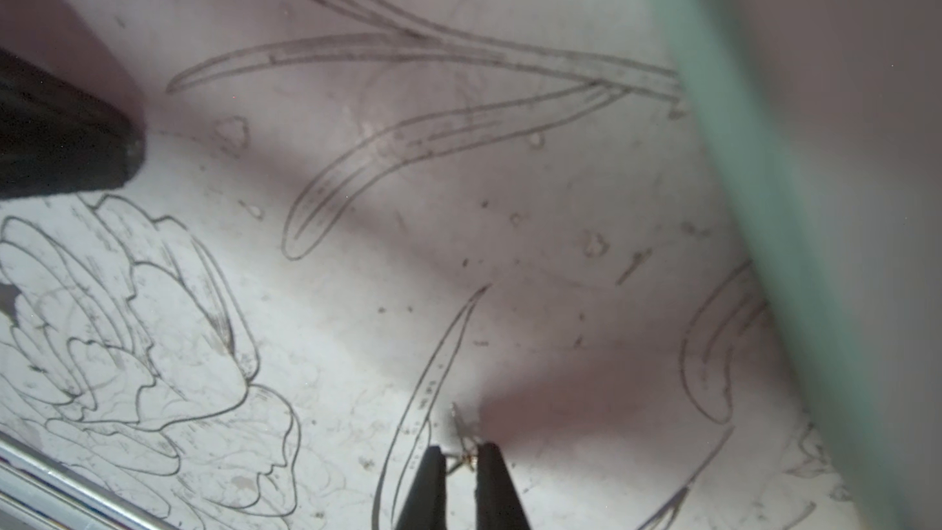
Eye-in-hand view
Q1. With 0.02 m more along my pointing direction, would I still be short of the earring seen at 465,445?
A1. nope

